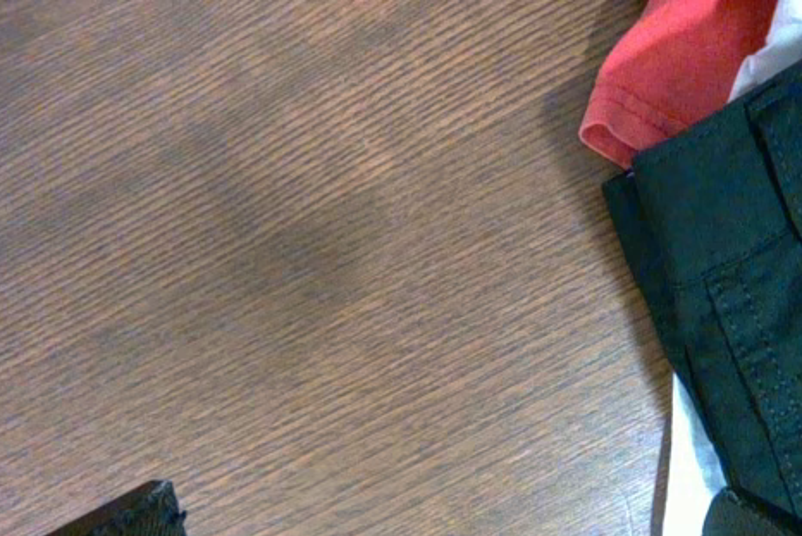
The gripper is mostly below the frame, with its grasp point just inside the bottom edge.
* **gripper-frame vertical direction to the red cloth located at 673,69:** up
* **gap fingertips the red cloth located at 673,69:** 0.159m
